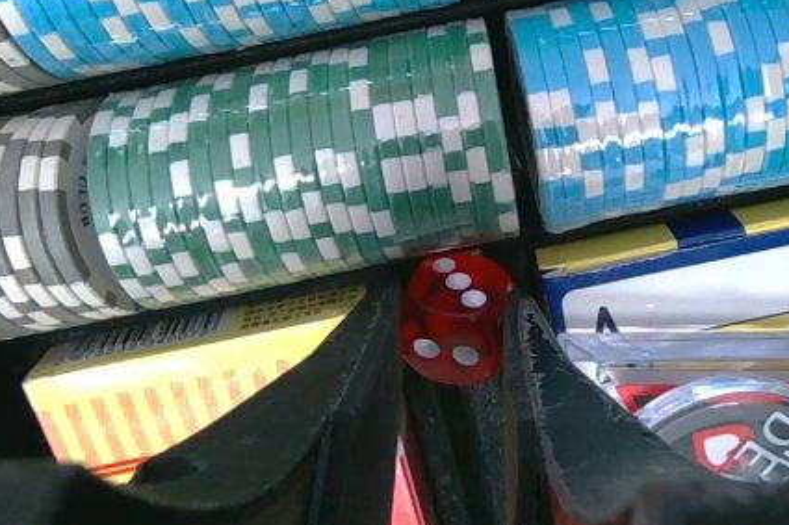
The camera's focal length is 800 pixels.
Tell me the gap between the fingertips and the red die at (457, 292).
My estimate: 0.7 in.

